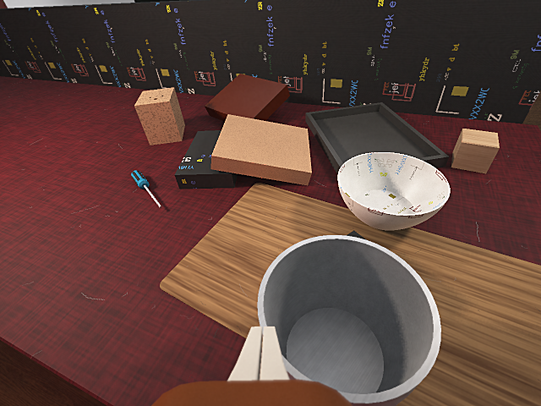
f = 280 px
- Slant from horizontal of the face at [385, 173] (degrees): 60
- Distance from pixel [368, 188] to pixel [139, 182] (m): 0.331
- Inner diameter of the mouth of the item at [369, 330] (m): 0.102
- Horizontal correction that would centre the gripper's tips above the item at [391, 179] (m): 0.238
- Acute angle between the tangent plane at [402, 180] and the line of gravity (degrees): 32
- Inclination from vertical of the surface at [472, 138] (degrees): 89
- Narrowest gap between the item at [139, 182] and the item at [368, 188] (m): 0.237
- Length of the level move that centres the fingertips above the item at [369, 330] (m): 0.056
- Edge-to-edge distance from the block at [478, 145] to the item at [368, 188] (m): 0.096
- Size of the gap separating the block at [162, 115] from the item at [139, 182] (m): 0.106
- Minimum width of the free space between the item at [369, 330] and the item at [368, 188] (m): 0.075
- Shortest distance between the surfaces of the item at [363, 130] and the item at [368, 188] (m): 0.023
